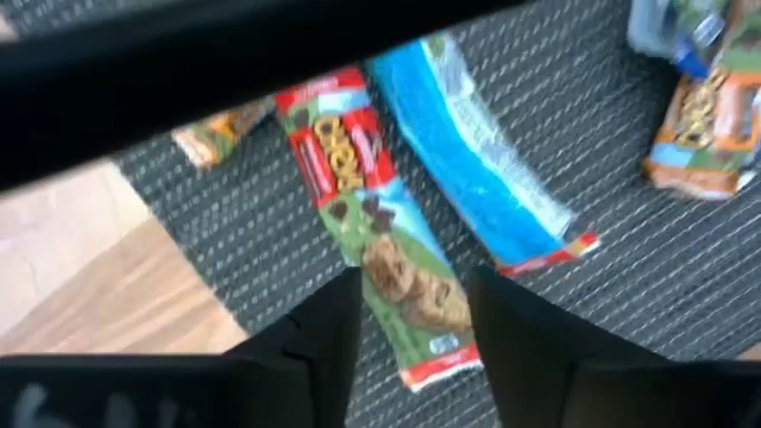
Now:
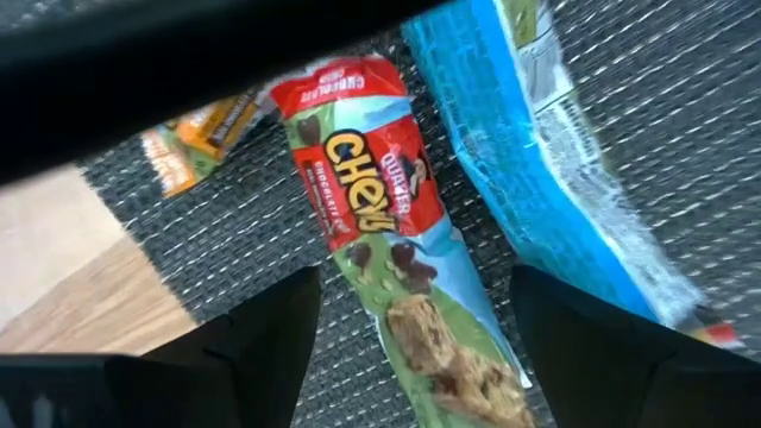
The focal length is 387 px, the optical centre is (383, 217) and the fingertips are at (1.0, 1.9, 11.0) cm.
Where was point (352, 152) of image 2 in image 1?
[332, 130]
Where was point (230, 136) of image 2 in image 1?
[243, 126]
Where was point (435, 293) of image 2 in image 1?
[396, 230]
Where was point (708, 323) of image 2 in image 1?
[580, 234]
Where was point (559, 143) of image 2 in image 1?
[472, 123]
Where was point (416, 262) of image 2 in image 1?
[381, 208]
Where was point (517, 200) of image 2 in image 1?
[445, 158]
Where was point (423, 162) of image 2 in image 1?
[380, 136]
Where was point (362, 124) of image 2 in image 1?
[338, 110]
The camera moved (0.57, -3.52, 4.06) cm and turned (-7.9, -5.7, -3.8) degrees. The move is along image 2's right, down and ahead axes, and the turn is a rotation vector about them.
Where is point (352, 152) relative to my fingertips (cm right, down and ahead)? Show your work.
In image 1: (332, 130)
Lens distortion: small
Without the rotation = (332, 130) rotated by (7.9, 5.7, 3.8) degrees = (377, 71)
Parallax in y = 71 - 152 = -81 px
Pixels from centre = 71 - 217 = -146 px
Depth = (focal length * move down - pixels from centre * move ahead) / parallax = (387 * (-3.52) - (-146) * 4.06) / (-81) = (-1362.24 - (-592.76)) / (-81) = -769.48 / (-81) = 9.5 cm
Right of the camera = (x - centre x) * depth / focal length = (352 - 383) * 9.5 / 387 = -0.8 cm
Down from the camera = (y - centre y) * depth / focal length = (152 - 217) * 9.5 / 387 = -1.6 cm
Offset = (right, down, depth) - fingertips = (-0.8, -1.6, 9.5) - (1.0, 1.9, 11.0) = (-1.8, -3.5, -1.5) cm
Between the fingers? no
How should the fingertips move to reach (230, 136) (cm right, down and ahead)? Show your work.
In image 1: (243, 126)
Lens distortion: small
Without the rotation = (243, 126) rotated by (7.9, 5.7, 3.8) degrees = (288, 63)
Parallax in y = 63 - 136 = -73 px
Pixels from centre = 63 - 217 = -154 px
Depth = (focal length * move down - pixels from centre * move ahead) / parallax = (387 * (-3.52) - (-154) * 4.06) / (-73) = (-1362.24 - (-625.24)) / (-73) = -737 / (-73) = 10.1 cm
Right of the camera = (x - centre x) * depth / focal length = (230 - 383) * 10.1 / 387 = -4.0 cm
Down from the camera = (y - centre y) * depth / focal length = (136 - 217) * 10.1 / 387 = -2.1 cm
Offset = (right, down, depth) - fingertips = (-4.0, -2.1, 10.1) - (1.0, 1.9, 11.0) = (-5.0, -4.0, -0.9) cm
Between the fingers? no
